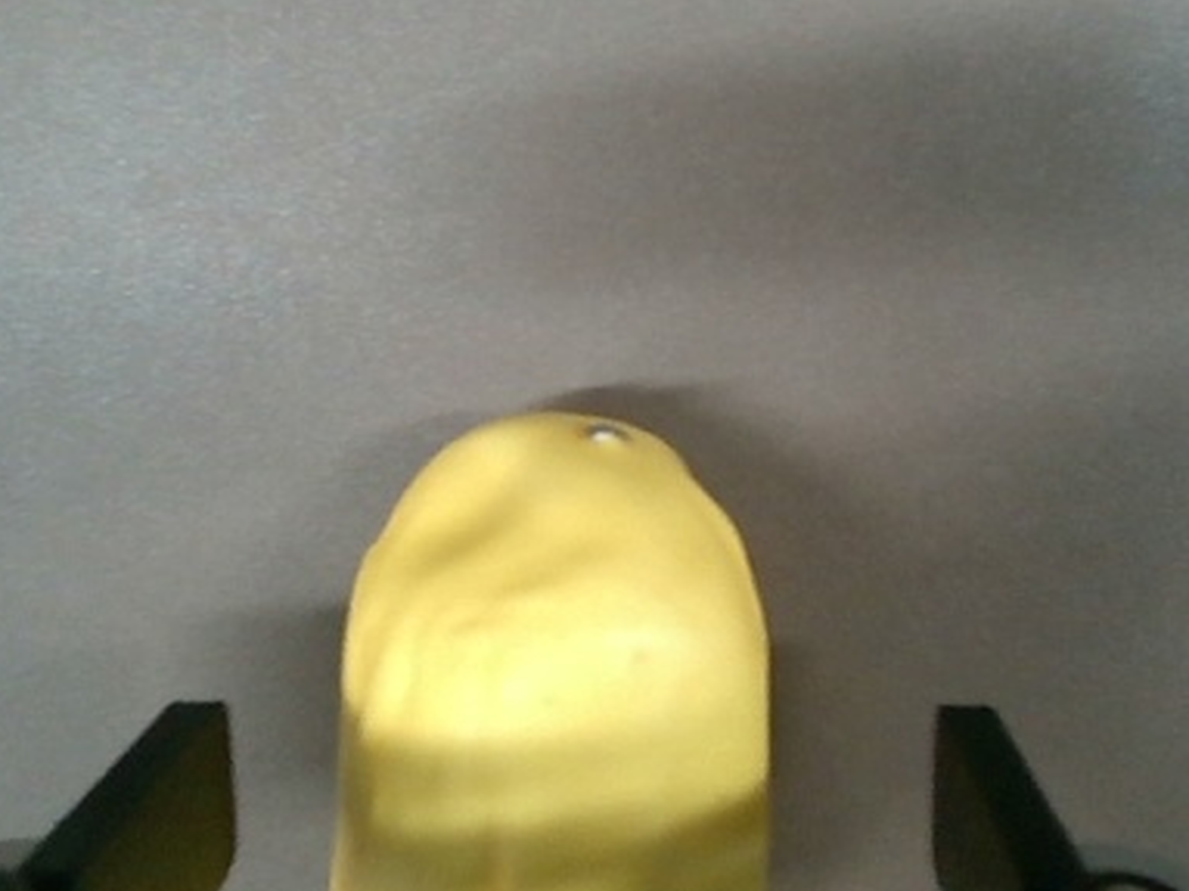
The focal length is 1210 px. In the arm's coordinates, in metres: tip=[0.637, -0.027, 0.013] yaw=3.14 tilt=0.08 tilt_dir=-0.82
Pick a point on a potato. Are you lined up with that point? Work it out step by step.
Potato: at (554, 724)
Spot straight below the gripper: (585, 784)
Error right in the image ~ 0.001 m
Error up in the image ~ 0.021 m
Image right, in the arm's axes = (cos(yaw), sin(yaw)) = (cos(3.14), sin(3.14)) = (-1.000, 0.002)
Image up, in the arm's axes = (-sin(yaw), cos(yaw)) = (-0.002, -1.000)
Move = error right * image right + error up * image up = 0.001 * (-1.000, 0.002) + 0.021 * (-0.002, -1.000) = (-0.001, -0.021) m
Target = tip + move = (0.637, -0.027) + (-0.001, -0.021) = (0.636, -0.048) m
Length of the move = sqrt((-0.001)**2 + (-0.021)**2) = 0.021 m
Lined up (within 0.02 m)? 0.021 >= 0.02, so no
